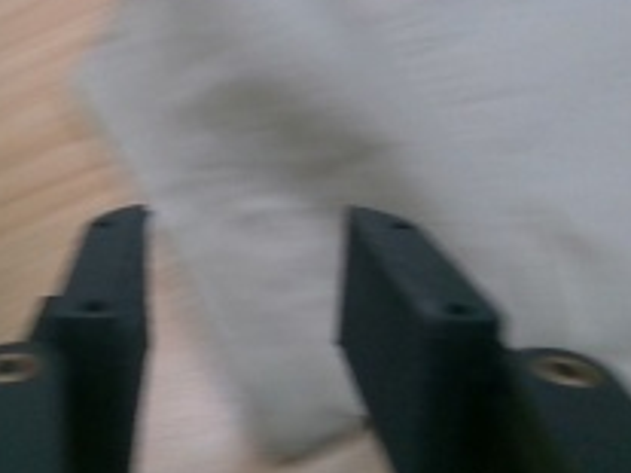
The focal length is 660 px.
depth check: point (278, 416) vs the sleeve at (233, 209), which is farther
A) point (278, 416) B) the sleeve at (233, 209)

B) the sleeve at (233, 209)

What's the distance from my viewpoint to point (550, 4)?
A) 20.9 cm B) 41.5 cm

A) 20.9 cm

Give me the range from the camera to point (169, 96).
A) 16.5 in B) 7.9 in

B) 7.9 in

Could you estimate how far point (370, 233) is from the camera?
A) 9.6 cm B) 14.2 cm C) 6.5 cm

A) 9.6 cm

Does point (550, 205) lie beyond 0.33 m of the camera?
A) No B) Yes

A) No

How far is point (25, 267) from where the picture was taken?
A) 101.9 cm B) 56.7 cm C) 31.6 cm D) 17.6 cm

D) 17.6 cm

